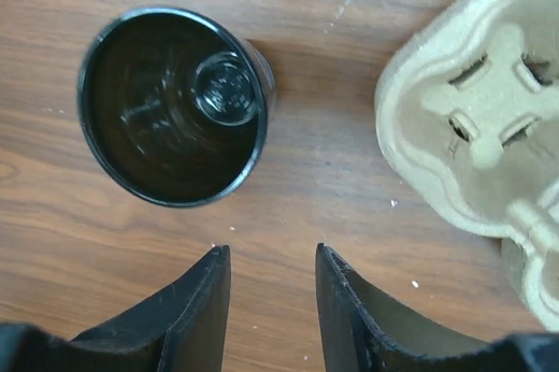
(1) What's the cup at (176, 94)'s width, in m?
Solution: approximately 0.088 metres
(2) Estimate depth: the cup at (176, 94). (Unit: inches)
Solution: approximately 9.9 inches
